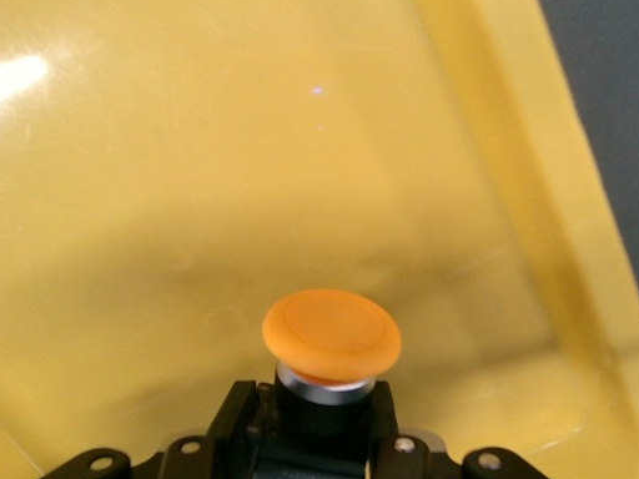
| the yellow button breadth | 3.8 cm |
